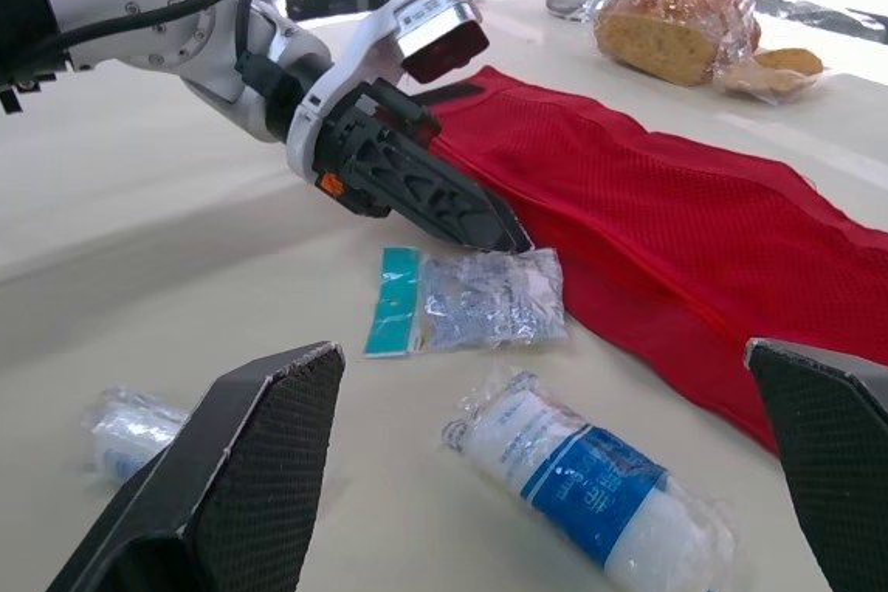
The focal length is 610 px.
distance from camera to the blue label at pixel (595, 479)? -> Approx. 19.0 centimetres
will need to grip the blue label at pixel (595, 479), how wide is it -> Approx. 3.1 centimetres
